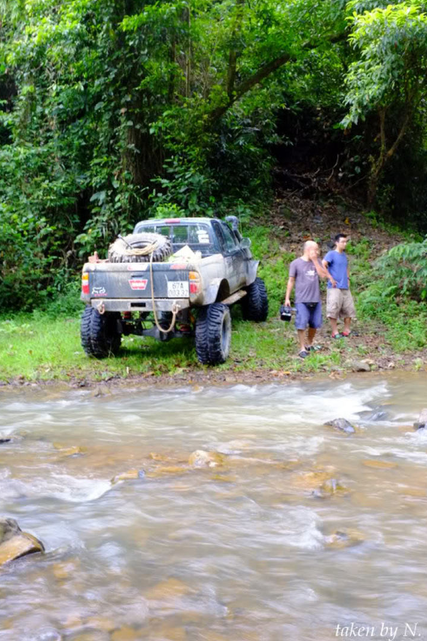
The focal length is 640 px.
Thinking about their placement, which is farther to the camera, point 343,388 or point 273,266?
point 273,266

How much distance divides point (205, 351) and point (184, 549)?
5.43 metres

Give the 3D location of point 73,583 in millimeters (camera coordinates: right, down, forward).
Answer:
(-613, 1149, 2820)

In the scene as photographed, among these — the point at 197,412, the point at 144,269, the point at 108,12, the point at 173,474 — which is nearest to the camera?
the point at 173,474

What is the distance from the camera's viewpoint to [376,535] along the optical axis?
3358mm

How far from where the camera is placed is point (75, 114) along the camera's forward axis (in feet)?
47.1

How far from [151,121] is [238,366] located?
24.1ft

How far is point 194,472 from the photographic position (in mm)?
4381

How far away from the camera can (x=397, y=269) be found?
11780mm

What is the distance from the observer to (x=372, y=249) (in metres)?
14.6

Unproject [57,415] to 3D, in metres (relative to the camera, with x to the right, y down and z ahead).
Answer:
(-1.59, 0.96, 6.57)

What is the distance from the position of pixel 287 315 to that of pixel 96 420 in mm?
3823

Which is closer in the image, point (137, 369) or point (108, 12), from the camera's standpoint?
point (137, 369)

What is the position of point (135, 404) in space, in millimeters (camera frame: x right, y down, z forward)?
(-864, 930, 7092)

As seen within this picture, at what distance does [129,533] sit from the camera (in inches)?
134

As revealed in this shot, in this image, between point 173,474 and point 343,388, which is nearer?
point 173,474

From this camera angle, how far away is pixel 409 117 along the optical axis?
51.8 feet

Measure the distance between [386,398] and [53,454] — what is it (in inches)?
147

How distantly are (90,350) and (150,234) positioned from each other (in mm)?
1832

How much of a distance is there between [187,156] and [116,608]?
41.8ft

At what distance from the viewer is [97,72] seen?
44.4 feet

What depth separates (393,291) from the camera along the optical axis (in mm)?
11634

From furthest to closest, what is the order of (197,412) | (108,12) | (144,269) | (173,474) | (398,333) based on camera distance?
(108,12) > (398,333) > (144,269) > (197,412) > (173,474)
